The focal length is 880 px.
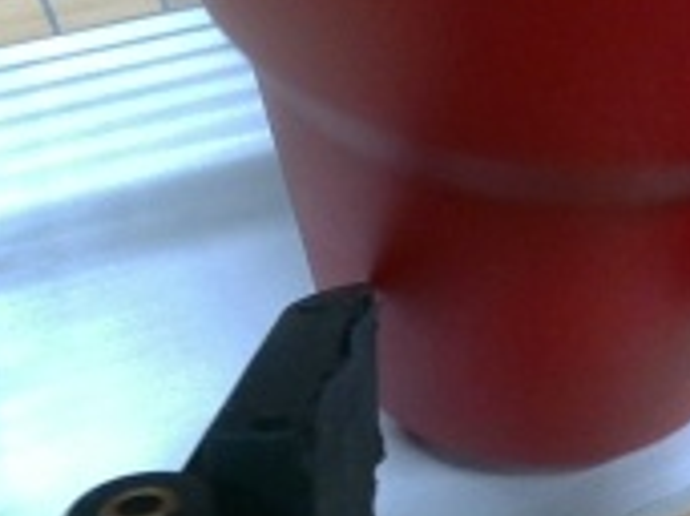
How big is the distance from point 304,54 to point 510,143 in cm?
1.9

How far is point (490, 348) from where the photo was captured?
9.1 centimetres

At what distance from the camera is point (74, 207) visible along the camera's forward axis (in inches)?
6.97

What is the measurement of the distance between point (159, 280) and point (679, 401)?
94mm

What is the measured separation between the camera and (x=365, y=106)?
0.069m

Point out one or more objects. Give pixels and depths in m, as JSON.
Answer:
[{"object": "red cup", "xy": [570, 122], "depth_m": 0.073}]

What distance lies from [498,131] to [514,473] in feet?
0.242

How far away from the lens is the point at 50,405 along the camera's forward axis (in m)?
0.149

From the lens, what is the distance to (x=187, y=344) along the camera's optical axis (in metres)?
0.153

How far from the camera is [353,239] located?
0.301 ft

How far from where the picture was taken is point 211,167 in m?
0.180

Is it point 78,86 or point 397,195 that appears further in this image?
point 78,86

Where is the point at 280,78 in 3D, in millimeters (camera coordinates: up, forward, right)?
(15, 76, -5)

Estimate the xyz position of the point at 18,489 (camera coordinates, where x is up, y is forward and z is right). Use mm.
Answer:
(-35, 139, -49)

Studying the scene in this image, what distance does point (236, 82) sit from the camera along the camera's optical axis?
0.197m

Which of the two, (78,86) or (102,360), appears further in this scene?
(78,86)

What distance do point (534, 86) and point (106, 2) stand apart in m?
0.200
